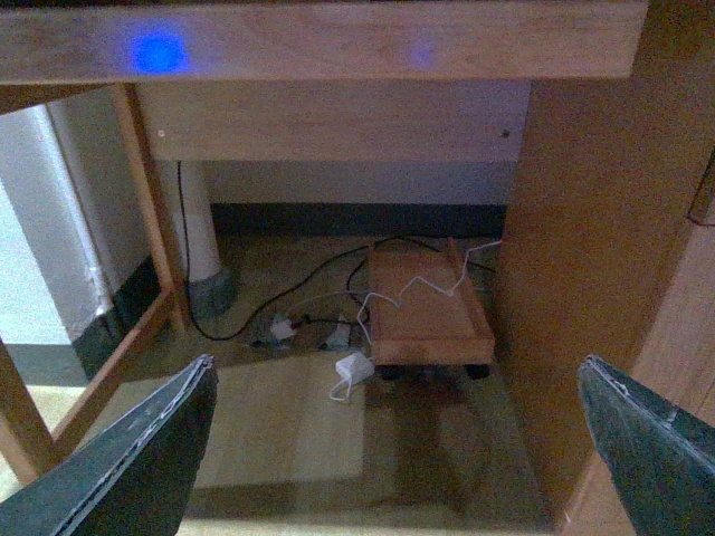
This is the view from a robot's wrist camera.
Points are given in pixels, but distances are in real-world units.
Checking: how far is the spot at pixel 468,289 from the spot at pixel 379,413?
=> 36.2 centimeters
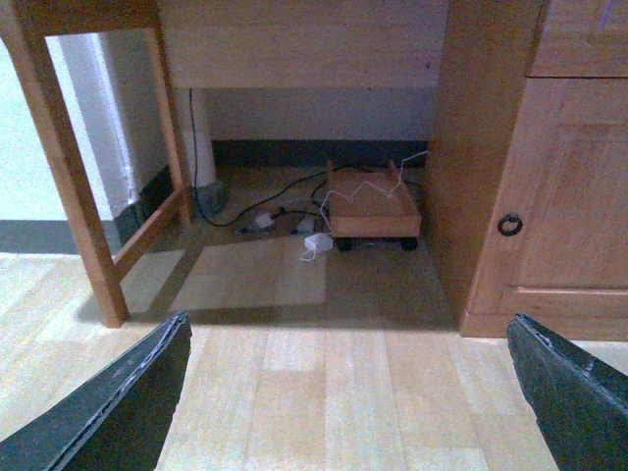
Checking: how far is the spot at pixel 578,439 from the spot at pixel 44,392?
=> 87.9 centimeters
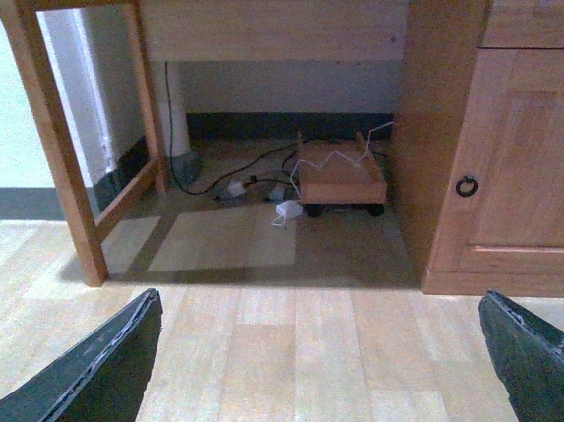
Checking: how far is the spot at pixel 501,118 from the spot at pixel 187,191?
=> 95.7 centimeters
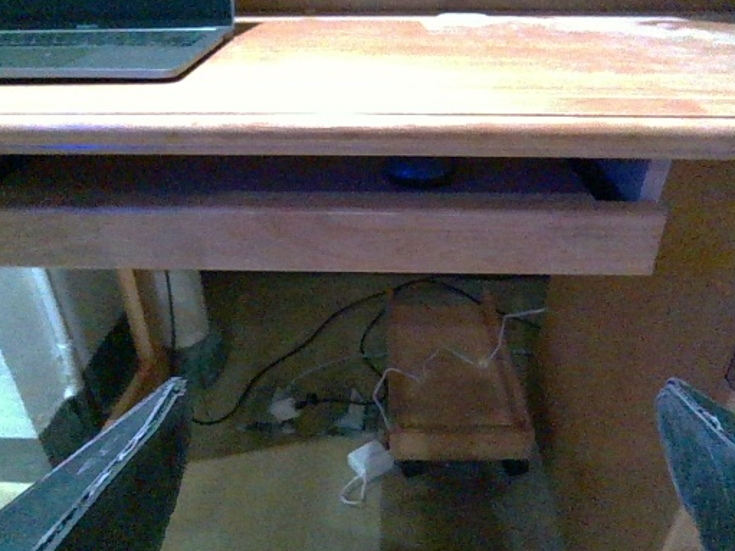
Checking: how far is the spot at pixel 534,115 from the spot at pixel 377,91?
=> 11.6 centimeters
